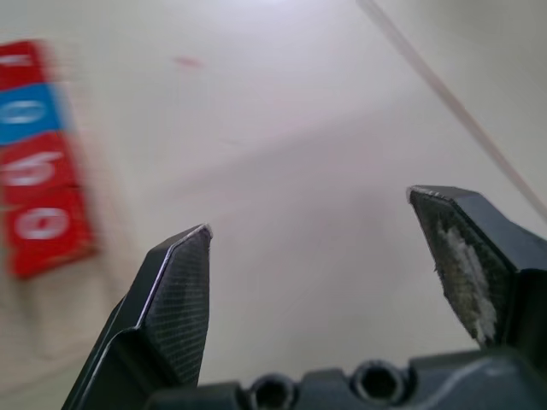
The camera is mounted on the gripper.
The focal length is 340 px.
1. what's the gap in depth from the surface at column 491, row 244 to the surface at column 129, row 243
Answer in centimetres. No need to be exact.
7 cm.
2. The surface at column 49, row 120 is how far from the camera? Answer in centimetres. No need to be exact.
15 cm.
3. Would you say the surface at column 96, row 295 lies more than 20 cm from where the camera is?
No.
